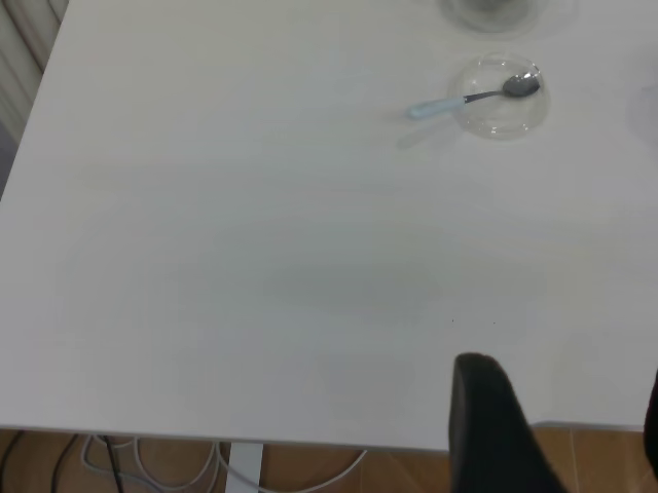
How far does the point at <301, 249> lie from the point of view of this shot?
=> 20.1 inches
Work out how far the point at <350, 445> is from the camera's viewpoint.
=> 17.6 inches
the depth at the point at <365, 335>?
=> 18.9 inches
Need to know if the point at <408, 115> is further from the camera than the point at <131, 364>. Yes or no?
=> Yes
